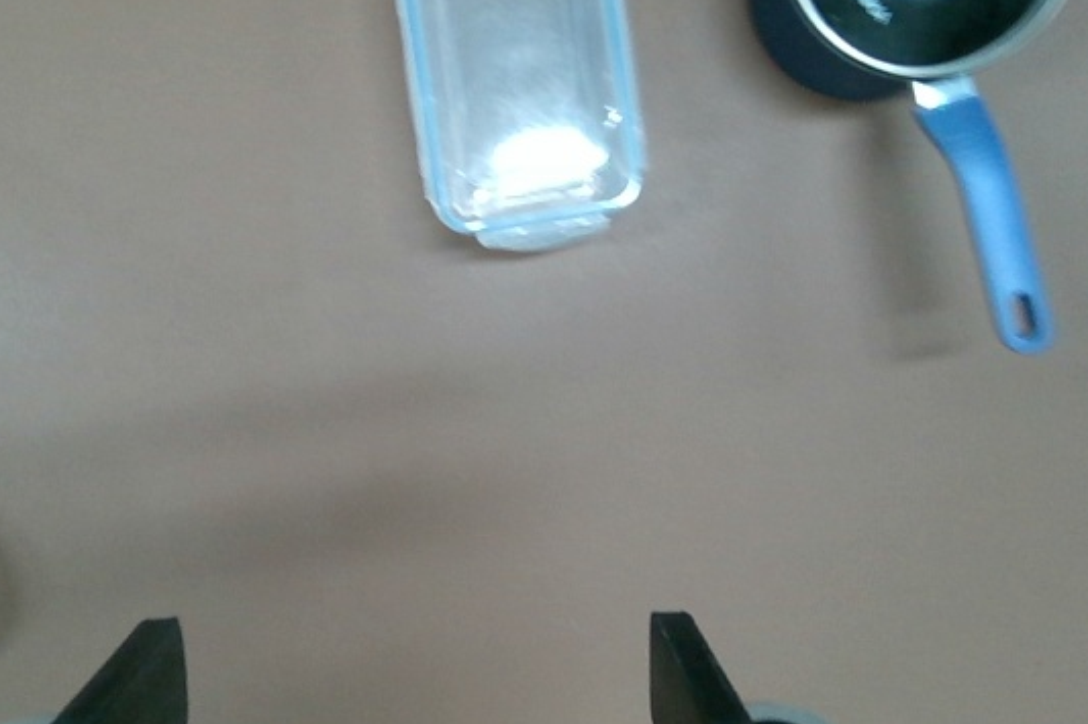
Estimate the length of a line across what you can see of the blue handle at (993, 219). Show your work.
Actual size ≈ 17.5 cm
Edge pixels: (942, 83), (1042, 349)
Size in pixels = √((1042 - 942)² + (349 - 83)²) = 284 px
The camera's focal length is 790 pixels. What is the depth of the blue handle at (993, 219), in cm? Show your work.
Distance = focal length × actual size / size in pixels = 790 × 17.5 / 284 = 48.7 cm
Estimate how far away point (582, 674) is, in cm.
60.0
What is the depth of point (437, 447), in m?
0.596
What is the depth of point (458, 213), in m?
0.525
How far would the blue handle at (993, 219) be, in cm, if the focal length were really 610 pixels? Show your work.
Distance = focal length × actual size / size in pixels = 610 × 17.5 / 284 = 37.6 cm
